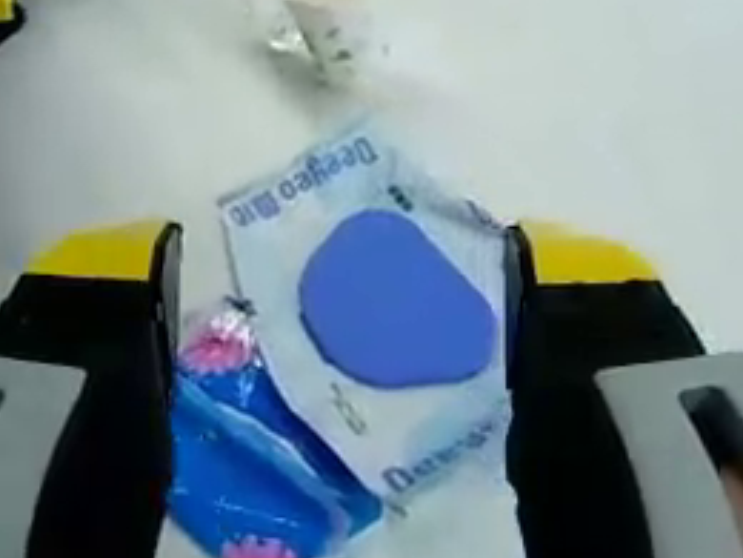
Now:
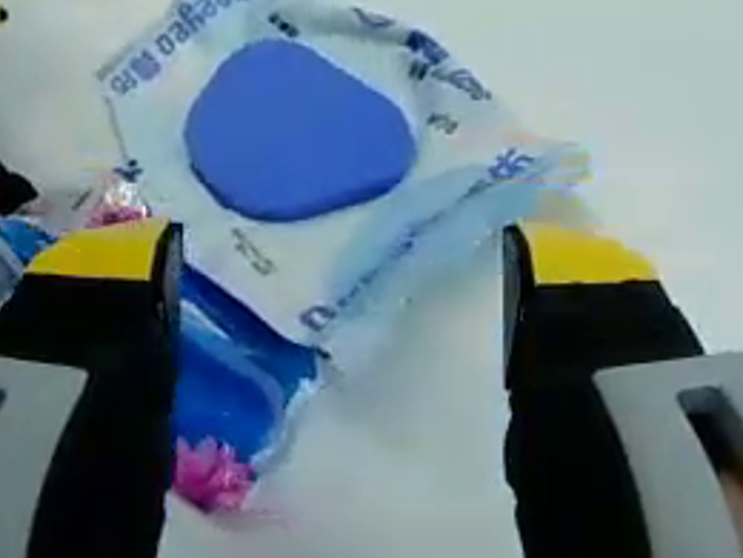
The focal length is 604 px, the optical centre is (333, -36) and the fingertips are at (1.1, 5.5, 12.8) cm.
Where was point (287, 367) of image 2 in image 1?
[360, 508]
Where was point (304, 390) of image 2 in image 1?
[372, 528]
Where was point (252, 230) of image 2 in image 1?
[349, 388]
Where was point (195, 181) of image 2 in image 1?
[303, 332]
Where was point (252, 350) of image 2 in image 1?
[338, 492]
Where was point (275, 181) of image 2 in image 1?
[374, 348]
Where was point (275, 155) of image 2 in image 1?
[377, 323]
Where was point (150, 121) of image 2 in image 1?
[265, 261]
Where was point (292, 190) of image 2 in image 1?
[388, 360]
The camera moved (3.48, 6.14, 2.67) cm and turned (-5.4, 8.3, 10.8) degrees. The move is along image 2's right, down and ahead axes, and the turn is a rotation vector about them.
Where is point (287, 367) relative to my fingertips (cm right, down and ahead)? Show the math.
Same point in image 1: (360, 508)
Lens distortion: too large to triangulate
Estimated depth ≈ 14.3 cm
Right of the camera ≈ -1.3 cm
Down from the camera ≈ 11.4 cm
From the fingertips = (right, down, depth) - fingertips = (-1.3, 11.4, 14.3) - (1.1, 5.5, 12.8) = (-2.4, 5.9, 1.5) cm
Between the fingers? no
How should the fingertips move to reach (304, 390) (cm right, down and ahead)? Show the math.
Same point in image 1: (372, 528)
Lens distortion: too large to triangulate
Estimated depth ≈ 13.5 cm
Right of the camera ≈ -0.8 cm
Down from the camera ≈ 11.7 cm
From the fingertips = (right, down, depth) - fingertips = (-0.8, 11.7, 13.5) - (1.1, 5.5, 12.8) = (-1.9, 6.2, 0.7) cm
Between the fingers? no
